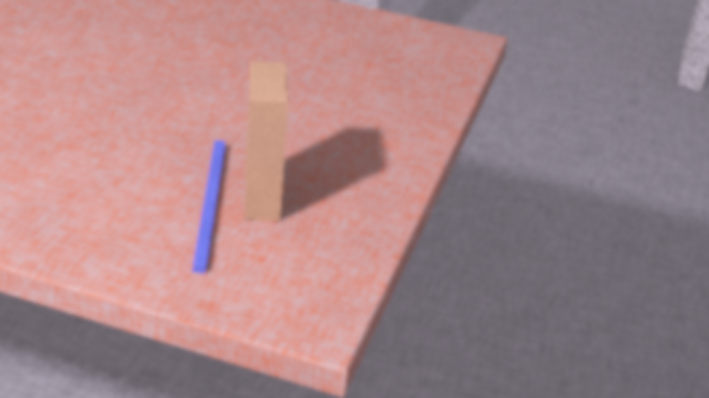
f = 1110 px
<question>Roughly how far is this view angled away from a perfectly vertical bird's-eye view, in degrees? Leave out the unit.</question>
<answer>55</answer>
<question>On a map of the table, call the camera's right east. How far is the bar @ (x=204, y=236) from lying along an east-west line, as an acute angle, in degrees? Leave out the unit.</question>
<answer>89</answer>
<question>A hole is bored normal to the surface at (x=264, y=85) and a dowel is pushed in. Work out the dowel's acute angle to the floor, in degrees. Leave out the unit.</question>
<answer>90</answer>
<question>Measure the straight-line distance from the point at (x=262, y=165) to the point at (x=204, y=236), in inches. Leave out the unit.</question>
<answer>3.1</answer>
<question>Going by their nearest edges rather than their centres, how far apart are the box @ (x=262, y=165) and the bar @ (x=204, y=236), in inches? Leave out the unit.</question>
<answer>0.9</answer>
